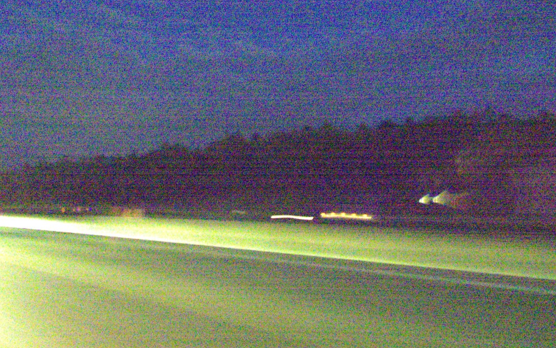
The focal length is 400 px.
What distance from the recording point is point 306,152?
42358 mm

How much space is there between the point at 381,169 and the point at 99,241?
28987mm

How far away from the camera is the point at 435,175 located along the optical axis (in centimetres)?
3379

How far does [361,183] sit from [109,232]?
27860 mm

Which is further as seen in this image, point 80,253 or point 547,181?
point 547,181

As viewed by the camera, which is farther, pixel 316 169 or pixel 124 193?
pixel 124 193

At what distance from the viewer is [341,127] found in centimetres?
4526

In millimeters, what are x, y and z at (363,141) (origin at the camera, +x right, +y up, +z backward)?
(7981, 2954, -39258)

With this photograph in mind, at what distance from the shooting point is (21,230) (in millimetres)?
21098

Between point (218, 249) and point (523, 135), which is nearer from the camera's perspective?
point (218, 249)

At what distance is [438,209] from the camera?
31.5m

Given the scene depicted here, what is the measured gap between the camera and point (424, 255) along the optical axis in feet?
29.3

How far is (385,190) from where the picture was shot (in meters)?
36.7

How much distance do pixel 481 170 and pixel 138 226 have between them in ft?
85.2

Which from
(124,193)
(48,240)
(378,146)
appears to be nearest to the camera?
(48,240)

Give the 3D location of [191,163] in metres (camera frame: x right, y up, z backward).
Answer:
(-12.05, 1.36, -55.16)

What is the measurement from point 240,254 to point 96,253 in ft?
13.8

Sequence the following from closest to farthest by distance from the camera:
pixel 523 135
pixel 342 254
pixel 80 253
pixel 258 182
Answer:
pixel 342 254 < pixel 80 253 < pixel 523 135 < pixel 258 182

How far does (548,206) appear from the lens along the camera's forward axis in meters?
27.7

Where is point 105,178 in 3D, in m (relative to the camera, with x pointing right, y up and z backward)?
(-28.42, -0.64, -64.06)

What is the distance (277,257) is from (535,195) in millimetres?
26116

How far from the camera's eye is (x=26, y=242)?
14.4 meters

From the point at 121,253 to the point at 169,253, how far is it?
56.0 inches
